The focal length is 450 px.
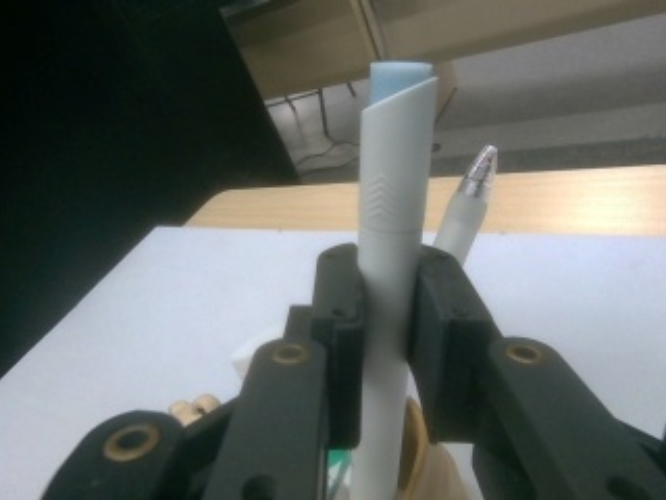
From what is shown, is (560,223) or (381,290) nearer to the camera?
(381,290)

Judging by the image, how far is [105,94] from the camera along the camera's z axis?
114.3cm

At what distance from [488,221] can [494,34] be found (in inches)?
50.59

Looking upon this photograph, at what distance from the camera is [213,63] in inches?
48.07

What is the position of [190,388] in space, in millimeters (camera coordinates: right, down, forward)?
(-95, 93, 305)

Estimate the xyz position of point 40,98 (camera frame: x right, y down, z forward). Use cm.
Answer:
(-66.3, -34.3, 103.4)

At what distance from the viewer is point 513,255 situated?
0.915 feet

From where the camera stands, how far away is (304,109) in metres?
2.58

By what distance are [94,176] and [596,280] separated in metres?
1.15

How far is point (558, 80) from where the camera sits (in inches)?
71.32

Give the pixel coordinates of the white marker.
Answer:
(392, 219)

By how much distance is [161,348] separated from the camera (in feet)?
1.15

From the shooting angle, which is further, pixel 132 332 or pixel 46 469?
pixel 132 332

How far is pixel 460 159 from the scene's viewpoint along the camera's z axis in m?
1.66

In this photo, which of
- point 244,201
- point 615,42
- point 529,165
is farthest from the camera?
point 615,42

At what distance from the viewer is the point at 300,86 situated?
1784 mm

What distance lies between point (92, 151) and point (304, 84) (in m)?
0.91

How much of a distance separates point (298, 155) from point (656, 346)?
204.5 centimetres
